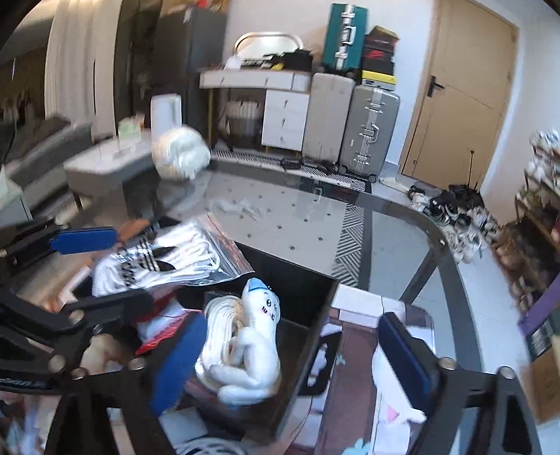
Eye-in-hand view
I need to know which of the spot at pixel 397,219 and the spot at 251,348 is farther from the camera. The spot at pixel 397,219
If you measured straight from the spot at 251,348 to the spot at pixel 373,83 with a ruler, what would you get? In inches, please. 74.0 inches
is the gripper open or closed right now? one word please open
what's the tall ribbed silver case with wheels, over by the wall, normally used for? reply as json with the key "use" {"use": "carrying clothes and belongings when travelling"}
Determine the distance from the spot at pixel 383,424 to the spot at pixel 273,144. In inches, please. 77.2 inches
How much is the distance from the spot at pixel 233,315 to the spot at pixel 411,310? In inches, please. 7.9 inches
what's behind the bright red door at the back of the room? the door at the back is a light wood colour, not bright red, and it's shut so you can't see behind it.
